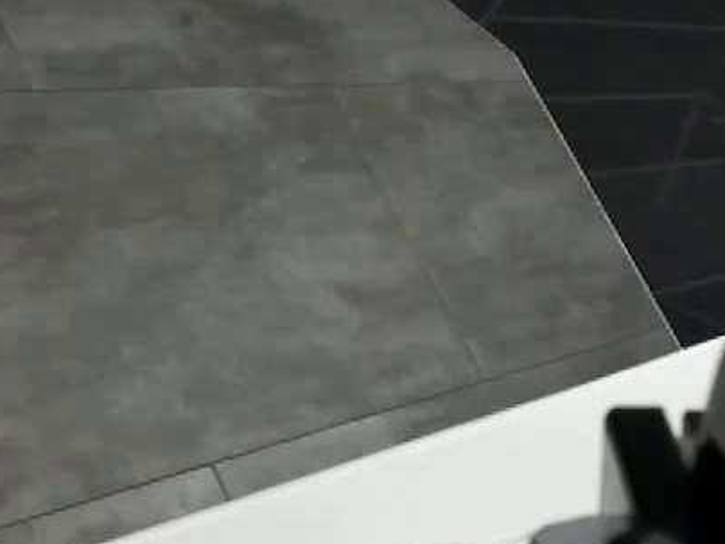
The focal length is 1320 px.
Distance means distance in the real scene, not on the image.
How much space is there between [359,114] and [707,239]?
2.407 feet

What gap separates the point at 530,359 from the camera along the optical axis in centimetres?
174.3

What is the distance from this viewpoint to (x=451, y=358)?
1.648m

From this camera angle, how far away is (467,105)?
1.964 m

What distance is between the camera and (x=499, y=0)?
7.098 feet

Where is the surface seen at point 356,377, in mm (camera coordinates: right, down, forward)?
(-6, 124, 1528)

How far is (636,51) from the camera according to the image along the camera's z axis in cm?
237.2

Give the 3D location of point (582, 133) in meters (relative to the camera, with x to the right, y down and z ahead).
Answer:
(0.354, -0.220, 2.117)

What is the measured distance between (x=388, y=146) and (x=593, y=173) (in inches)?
17.20

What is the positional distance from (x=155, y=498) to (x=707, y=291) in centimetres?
114.4

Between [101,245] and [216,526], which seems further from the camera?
[101,245]

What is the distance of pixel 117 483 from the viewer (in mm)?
1264

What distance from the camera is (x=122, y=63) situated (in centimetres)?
156.3

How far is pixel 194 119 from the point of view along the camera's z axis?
158.5 cm

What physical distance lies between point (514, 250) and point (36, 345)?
77.4 cm

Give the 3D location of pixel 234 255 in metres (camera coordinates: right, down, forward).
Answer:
(-0.144, -0.017, 1.511)

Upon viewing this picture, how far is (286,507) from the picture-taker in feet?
0.803

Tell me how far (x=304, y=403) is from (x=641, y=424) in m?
1.308

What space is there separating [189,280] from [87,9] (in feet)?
1.181
